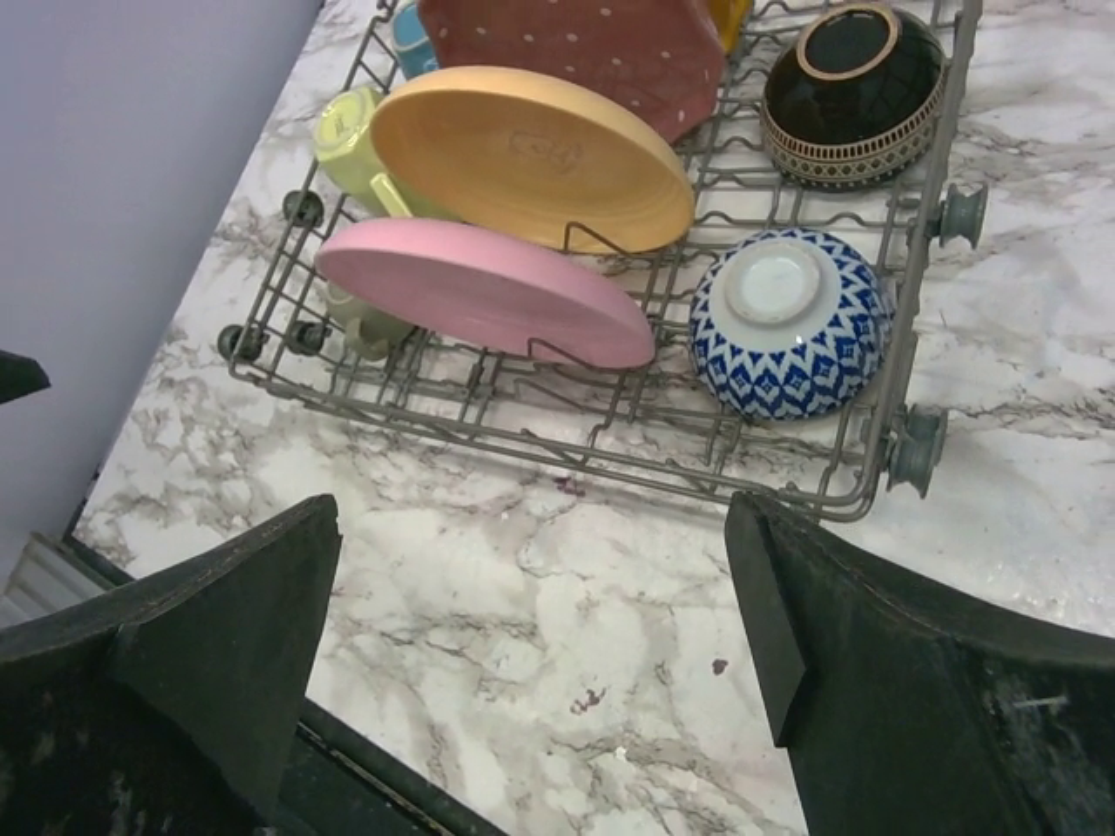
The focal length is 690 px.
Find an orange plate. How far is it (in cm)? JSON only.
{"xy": [520, 152], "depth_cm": 42.5}
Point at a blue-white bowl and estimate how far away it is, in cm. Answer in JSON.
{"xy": [791, 314], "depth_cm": 35.0}
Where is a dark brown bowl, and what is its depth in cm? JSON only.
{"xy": [854, 94], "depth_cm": 38.0}
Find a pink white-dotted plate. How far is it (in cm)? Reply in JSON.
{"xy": [652, 56], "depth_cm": 42.8}
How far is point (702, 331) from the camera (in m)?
0.387
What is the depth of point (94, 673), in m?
0.073
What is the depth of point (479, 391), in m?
0.508
